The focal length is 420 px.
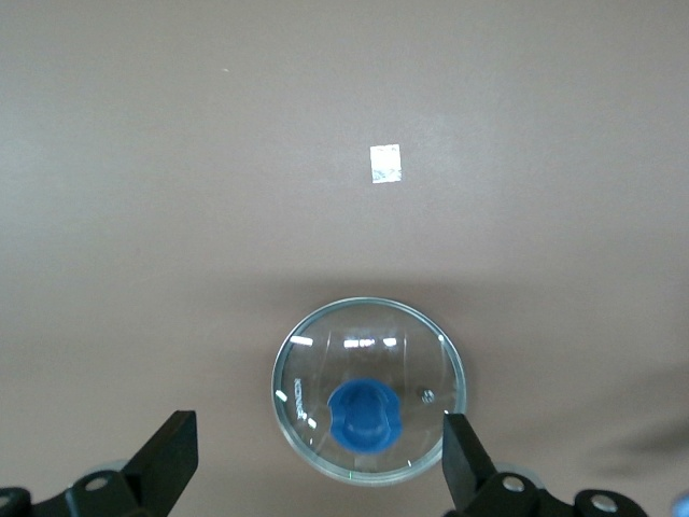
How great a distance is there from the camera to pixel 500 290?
35.3 centimetres

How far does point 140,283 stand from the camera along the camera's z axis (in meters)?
0.384

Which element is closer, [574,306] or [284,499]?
[574,306]

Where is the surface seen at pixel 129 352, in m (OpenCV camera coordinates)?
(-0.207, 0.085, 0.393)

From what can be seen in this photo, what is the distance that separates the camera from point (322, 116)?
0.350m

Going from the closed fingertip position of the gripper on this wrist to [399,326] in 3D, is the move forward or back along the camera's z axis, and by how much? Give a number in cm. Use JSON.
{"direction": "forward", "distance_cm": 20.0}

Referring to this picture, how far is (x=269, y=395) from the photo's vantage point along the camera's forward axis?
384 mm

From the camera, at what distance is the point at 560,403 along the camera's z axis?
35.9 centimetres

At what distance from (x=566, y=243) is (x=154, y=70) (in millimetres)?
380

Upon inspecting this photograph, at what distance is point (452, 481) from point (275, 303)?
261 mm

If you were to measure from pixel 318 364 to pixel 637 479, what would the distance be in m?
0.296

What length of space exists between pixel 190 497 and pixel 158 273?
22.2cm

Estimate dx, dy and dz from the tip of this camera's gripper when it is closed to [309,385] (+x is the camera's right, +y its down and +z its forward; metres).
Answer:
(-0.024, 0.048, 0.214)

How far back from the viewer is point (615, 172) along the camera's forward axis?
0.333 m

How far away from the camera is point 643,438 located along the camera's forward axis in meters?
0.355

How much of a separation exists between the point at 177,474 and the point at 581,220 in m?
0.338

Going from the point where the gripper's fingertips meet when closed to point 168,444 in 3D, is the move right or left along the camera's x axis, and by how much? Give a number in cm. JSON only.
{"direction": "left", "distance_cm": 4.4}

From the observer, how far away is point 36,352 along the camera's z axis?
403 millimetres

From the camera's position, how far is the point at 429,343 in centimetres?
36.3

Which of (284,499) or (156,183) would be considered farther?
(284,499)

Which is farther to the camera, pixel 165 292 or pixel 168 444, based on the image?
pixel 165 292

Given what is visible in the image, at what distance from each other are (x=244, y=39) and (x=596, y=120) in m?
0.295

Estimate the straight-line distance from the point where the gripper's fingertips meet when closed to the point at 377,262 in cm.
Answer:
20.9

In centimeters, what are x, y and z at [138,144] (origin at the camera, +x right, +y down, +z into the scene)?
(-18.6, -10.5, 36.8)

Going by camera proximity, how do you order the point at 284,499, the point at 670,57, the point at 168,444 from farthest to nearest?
the point at 284,499 → the point at 670,57 → the point at 168,444

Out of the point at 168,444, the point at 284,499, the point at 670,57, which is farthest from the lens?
the point at 284,499

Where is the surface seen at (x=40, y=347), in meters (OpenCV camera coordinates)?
(-0.299, 0.082, 0.402)
